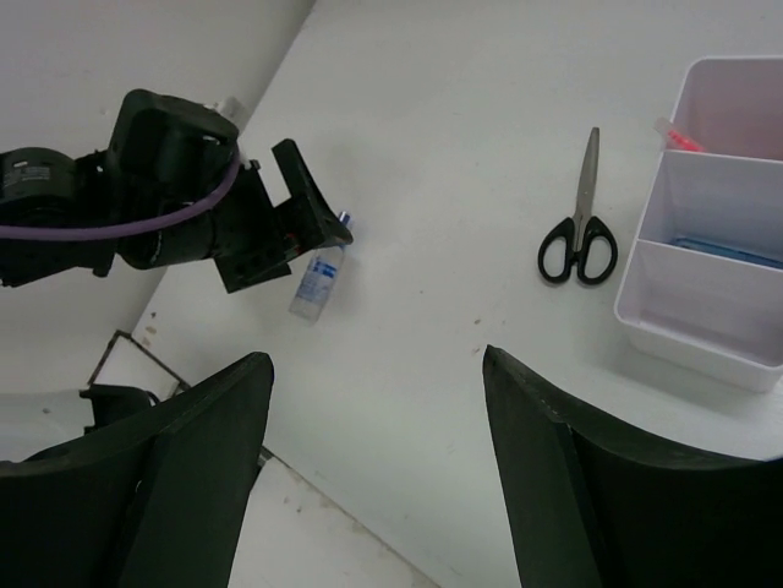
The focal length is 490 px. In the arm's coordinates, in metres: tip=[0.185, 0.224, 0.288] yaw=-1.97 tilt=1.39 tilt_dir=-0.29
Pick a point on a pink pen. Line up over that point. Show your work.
Pink pen: pixel (677, 136)
Going straight down, the gripper lands at: (578, 469)
Error right in the image ≈ 0.113 m
Error up in the image ≈ 0.161 m
Image right, in the arm's axes = (cos(yaw), sin(yaw)) = (cos(-1.97), sin(-1.97)) = (-0.389, -0.921)
Image up, in the arm's axes = (-sin(yaw), cos(yaw)) = (0.921, -0.389)
Move = error right · image right + error up · image up = 0.113 · (-0.389, -0.921) + 0.161 · (0.921, -0.389) = (0.104, -0.167) m
Goal = tip + move = (0.185, 0.224) + (0.104, -0.167) = (0.289, 0.057) m
Distance to move = √(0.104² + (-0.167)²) = 0.197 m
Already lined up (within 0.02 m)? 0.197 ≥ 0.02, so no
